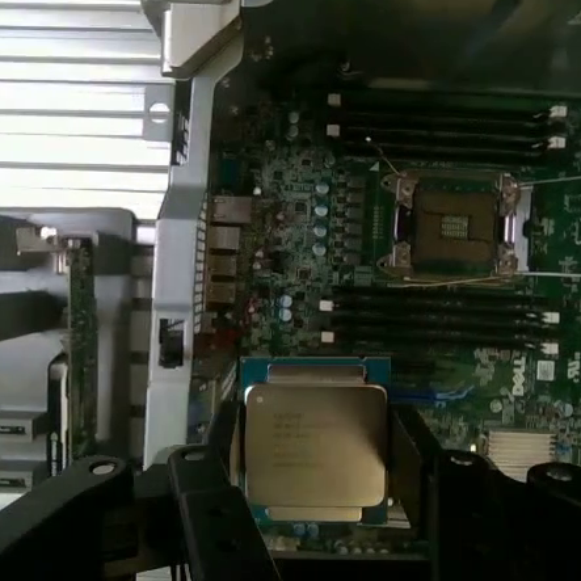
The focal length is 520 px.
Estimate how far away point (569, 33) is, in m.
0.25
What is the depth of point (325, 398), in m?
0.13
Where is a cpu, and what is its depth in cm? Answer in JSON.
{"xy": [318, 450], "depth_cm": 13.5}
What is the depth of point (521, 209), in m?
0.34
